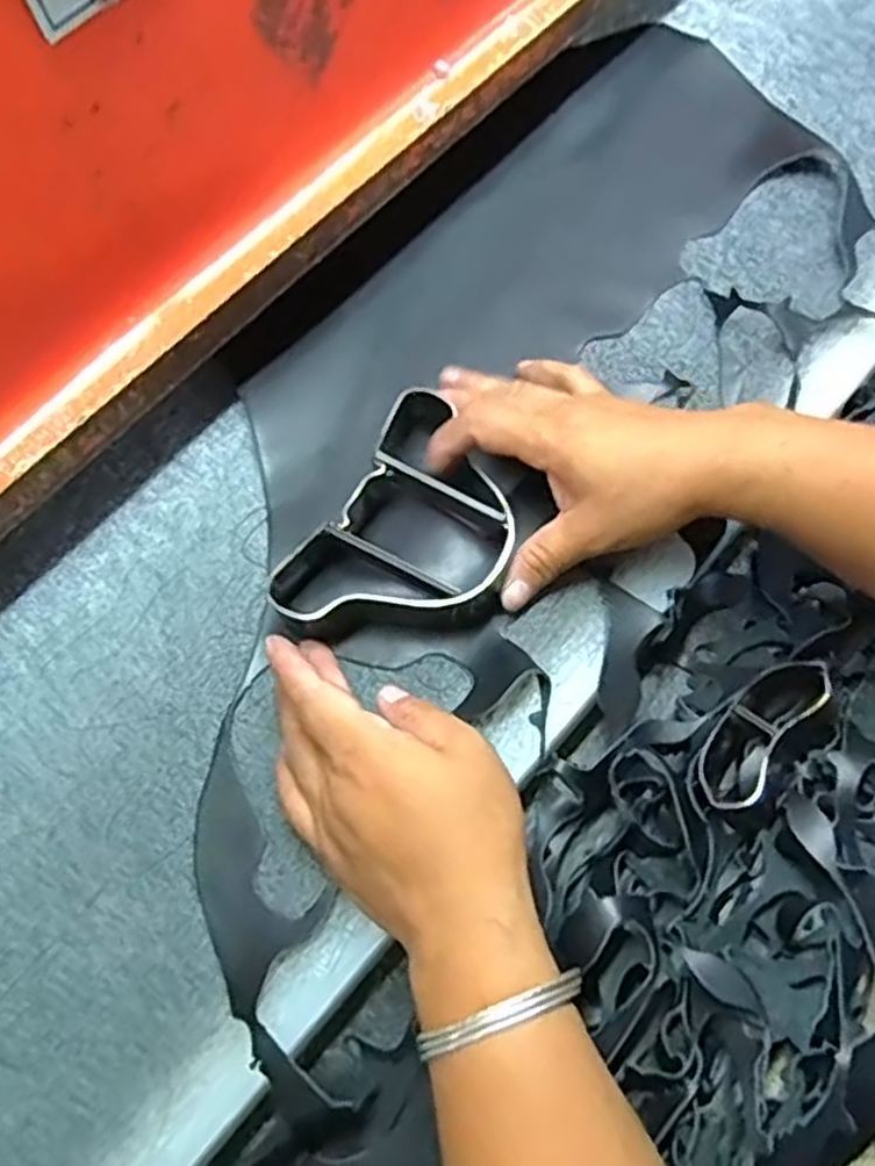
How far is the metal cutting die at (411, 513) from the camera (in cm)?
41.2
